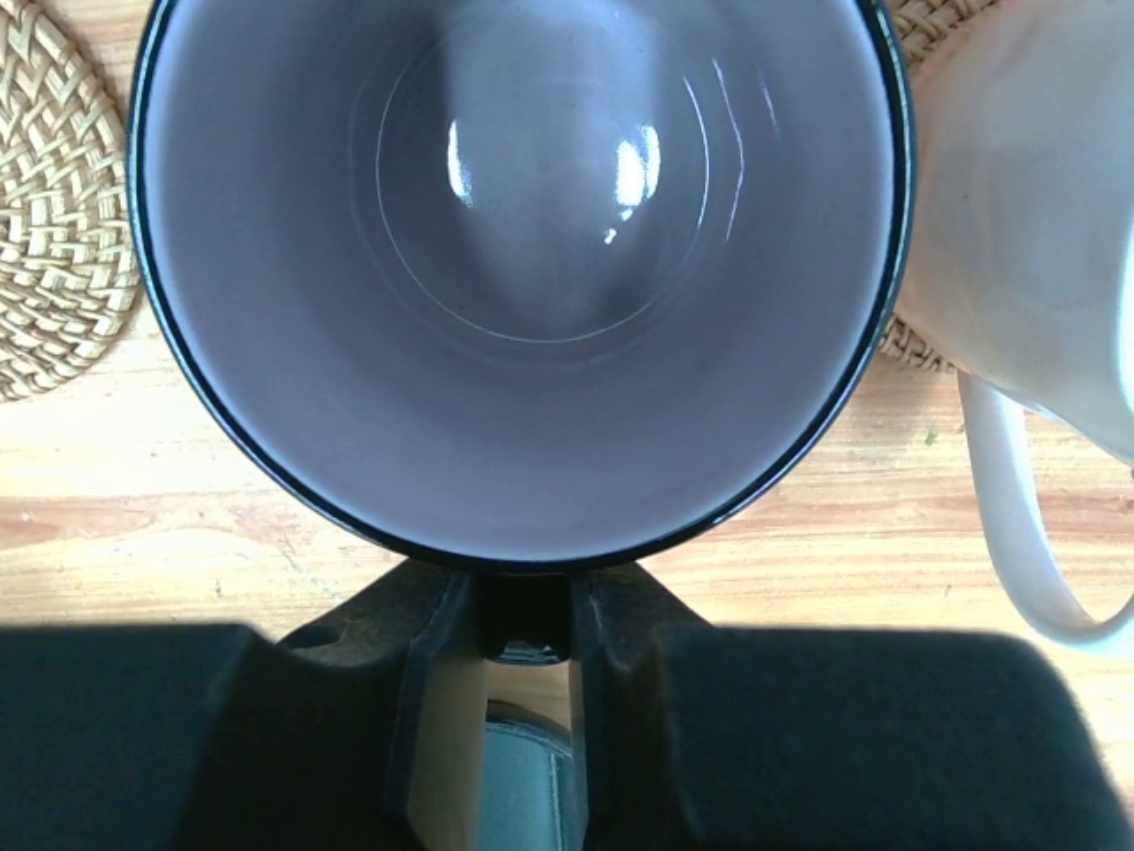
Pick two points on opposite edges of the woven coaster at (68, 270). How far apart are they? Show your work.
Actual size: about 7.8 cm
Edge pixels: (69, 43), (69, 380)
Size in pixels = 380 - 43 = 337 px
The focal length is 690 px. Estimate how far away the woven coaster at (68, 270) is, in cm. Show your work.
Distance from the camera = focal length * actual size / size in pixels = 690 * 7.8 / 337 = 16.0 cm
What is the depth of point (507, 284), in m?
0.150
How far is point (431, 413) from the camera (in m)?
0.113
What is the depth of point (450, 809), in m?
0.077
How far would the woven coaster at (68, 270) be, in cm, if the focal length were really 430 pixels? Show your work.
Distance from the camera = focal length * actual size / size in pixels = 430 * 7.8 / 337 = 10.0 cm
